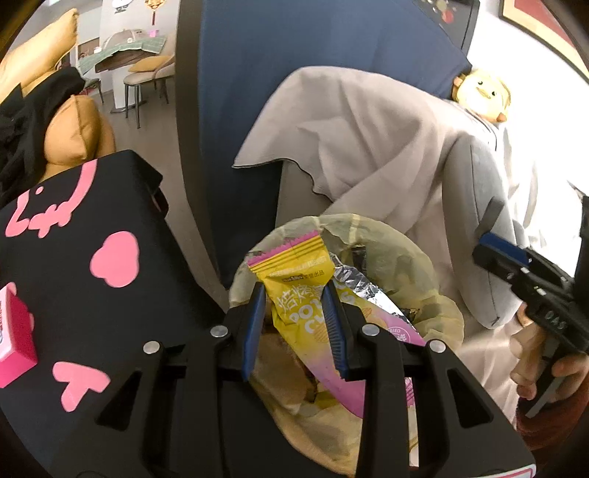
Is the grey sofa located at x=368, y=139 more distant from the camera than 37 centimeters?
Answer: No
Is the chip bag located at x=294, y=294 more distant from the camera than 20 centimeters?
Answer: No
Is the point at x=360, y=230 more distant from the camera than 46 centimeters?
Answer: No
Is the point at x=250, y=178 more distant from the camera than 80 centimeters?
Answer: No
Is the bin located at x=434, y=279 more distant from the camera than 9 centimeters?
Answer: Yes
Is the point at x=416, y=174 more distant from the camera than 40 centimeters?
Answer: No
